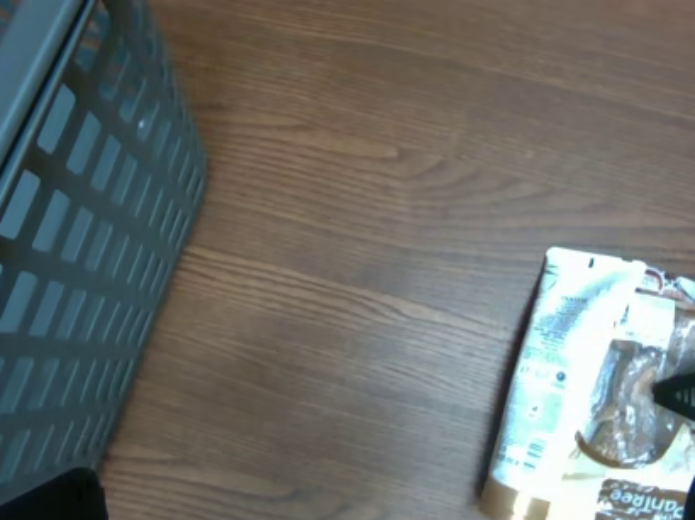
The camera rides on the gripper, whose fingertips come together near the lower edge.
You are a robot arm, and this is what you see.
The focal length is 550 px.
By how much should the gripper move forward to bring its tips level with the grey plastic lattice basket @ (24, 151) in cm? Reply in plain English.
For the fingertips to be even with the grey plastic lattice basket @ (24, 151), the arm must advance 12.3cm.
How big is the sideways gap from the hand to the grey plastic lattice basket @ (24, 151), and which way in cm? Reply in plain English.
The horizontal offset in the image from the tool tip to the grey plastic lattice basket @ (24, 151) is 12.6cm left.
Which vertical adjustment, up or down in the camera picture, aims the jaws straight at the grey plastic lattice basket @ (24, 151)? Reply in plain English.
In the wrist camera image, pointing straight at the grey plastic lattice basket @ (24, 151) requires the gripper to move up.
